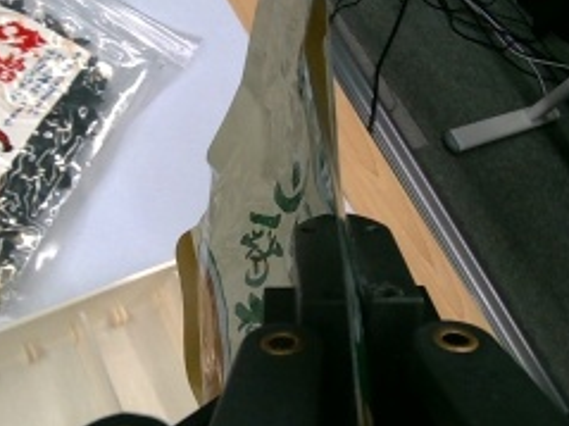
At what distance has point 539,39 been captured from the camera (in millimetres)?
1889

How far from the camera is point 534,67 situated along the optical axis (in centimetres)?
180.2

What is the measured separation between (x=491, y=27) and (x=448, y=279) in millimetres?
1645

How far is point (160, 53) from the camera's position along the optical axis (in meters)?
0.396

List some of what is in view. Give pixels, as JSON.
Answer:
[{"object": "beige pouch", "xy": [272, 160]}]

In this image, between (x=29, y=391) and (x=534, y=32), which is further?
(x=534, y=32)

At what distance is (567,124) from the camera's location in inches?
68.07

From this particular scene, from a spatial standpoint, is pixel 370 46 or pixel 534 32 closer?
pixel 370 46

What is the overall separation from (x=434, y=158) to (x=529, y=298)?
45.5 centimetres

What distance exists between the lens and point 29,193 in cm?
30.7

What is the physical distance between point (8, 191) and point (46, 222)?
0.027 meters

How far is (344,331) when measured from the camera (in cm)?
7.6

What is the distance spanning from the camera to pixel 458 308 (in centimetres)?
43.3

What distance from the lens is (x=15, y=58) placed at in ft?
1.096

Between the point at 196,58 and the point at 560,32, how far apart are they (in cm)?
191.7

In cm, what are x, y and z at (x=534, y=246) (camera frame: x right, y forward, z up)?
(70.5, 144.0, -9.4)

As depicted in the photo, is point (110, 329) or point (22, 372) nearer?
point (22, 372)

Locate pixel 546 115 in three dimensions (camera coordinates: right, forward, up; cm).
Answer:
(82.9, 162.1, 30.9)
